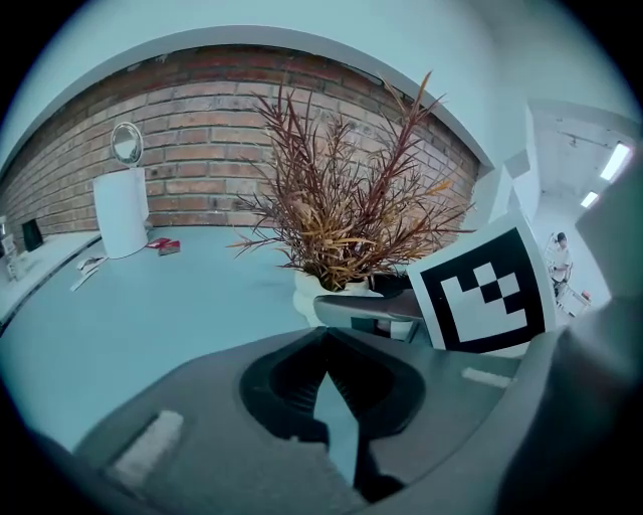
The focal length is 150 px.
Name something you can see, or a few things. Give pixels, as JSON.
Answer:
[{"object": "round silver-rimmed disc", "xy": [125, 145]}]

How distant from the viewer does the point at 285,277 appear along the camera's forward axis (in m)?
0.30

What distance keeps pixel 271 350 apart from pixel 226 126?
2.007 feet

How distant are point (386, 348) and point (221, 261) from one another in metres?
0.35

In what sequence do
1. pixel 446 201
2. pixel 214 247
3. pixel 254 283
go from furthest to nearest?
pixel 446 201, pixel 214 247, pixel 254 283

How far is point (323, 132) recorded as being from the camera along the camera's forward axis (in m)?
0.45

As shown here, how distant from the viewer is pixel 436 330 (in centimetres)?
6.8

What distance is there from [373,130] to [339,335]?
0.70m

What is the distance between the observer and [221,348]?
147 millimetres

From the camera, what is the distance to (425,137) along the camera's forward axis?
54.0cm

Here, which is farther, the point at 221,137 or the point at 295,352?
the point at 221,137

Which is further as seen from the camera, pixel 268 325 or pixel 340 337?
pixel 268 325

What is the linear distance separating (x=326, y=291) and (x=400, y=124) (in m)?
0.76

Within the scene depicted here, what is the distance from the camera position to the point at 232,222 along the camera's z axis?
1.643 ft

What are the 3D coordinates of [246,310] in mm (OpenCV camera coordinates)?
(-114, 83, 209)

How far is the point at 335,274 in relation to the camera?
0.16 m

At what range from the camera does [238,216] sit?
499mm

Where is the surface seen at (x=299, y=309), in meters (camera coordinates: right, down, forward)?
(-0.032, 0.077, 0.210)
